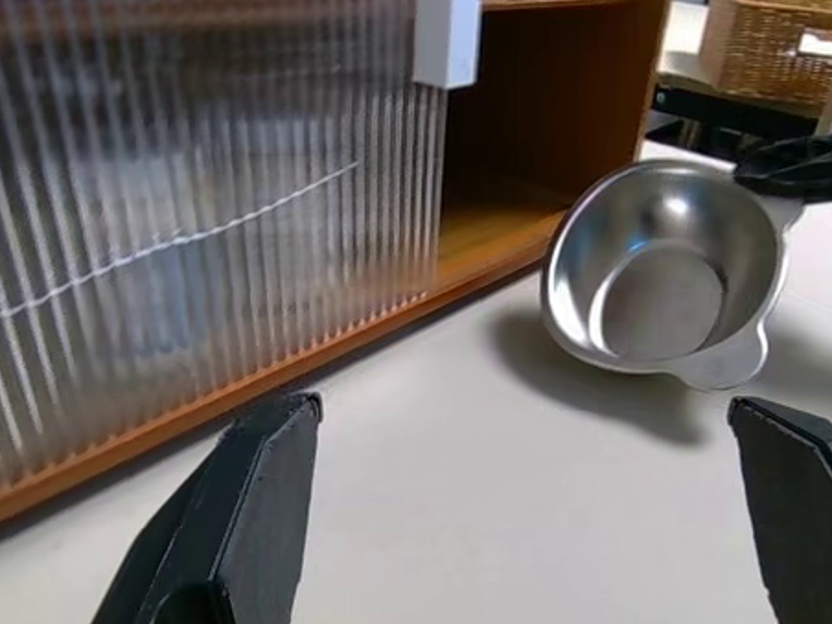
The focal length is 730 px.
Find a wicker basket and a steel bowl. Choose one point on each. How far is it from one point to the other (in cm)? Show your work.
Wicker basket: at (757, 57), depth ≈ 104.5 cm
Steel bowl: at (667, 262), depth ≈ 39.8 cm
Difference across the image ≈ 50.7 cm
Depth difference = 104.5 - 39.8 = 64.7 cm
Straight-line distance = √(difference across the image² + depth difference²) = √(50.7² + 64.7²) = 82.2 cm
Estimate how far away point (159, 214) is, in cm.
25.4
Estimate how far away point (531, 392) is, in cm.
34.7
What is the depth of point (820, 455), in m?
0.09
